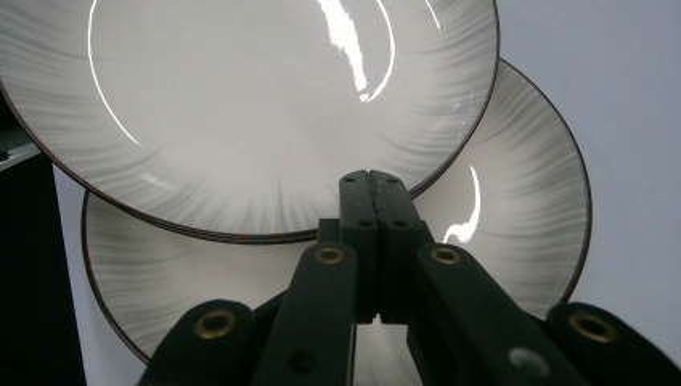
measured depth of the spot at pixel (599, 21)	23 centimetres
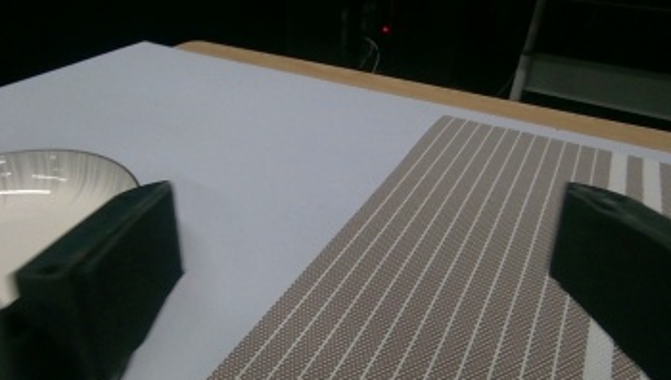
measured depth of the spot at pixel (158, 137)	39 centimetres
